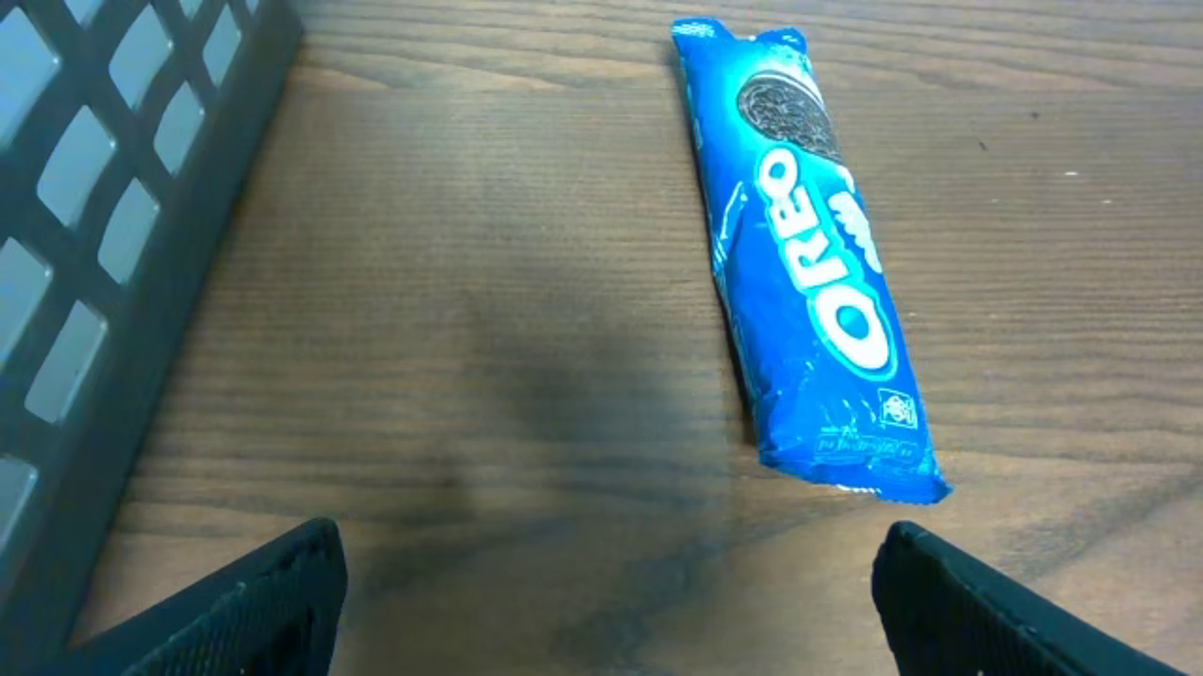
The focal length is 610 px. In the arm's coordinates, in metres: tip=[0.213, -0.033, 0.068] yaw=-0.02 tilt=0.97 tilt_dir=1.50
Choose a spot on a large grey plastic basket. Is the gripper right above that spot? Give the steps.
Large grey plastic basket: pixel (140, 77)
Going straight down, the gripper lands at: (577, 609)
Error right in the image ≈ -0.113 m
Error up in the image ≈ 0.109 m
Image right, in the arm's axes = (cos(yaw), sin(yaw)) = (cos(-0.02), sin(-0.02)) = (1.000, -0.020)
Image up, in the arm's axes = (-sin(yaw), cos(yaw)) = (0.020, 1.000)
Move = error right · image right + error up · image up = -0.113 · (1.000, -0.020) + 0.109 · (0.020, 1.000) = (-0.111, 0.111) m
New position = tip + move = (0.213, -0.033) + (-0.111, 0.111) = (0.102, 0.078) m
Distance to move = √((-0.111)² + 0.111²) = 0.157 m
Lined up (within 0.02 m)? 0.157 ≥ 0.02, so no
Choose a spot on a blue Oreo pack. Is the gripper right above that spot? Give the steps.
Blue Oreo pack: pixel (829, 376)
Going straight down, the gripper lands at: (577, 609)
Error right in the image ≈ 0.069 m
Error up in the image ≈ 0.059 m
Image right, in the arm's axes = (cos(yaw), sin(yaw)) = (cos(-0.02), sin(-0.02)) = (1.000, -0.020)
Image up, in the arm's axes = (-sin(yaw), cos(yaw)) = (0.020, 1.000)
Move = error right · image right + error up · image up = 0.069 · (1.000, -0.020) + 0.059 · (0.020, 1.000) = (0.070, 0.058) m
New position = tip + move = (0.213, -0.033) + (0.070, 0.058) = (0.283, 0.025) m
Distance to move = √(0.070² + 0.058²) = 0.091 m
Lined up (within 0.02 m)? 0.091 ≥ 0.02, so no
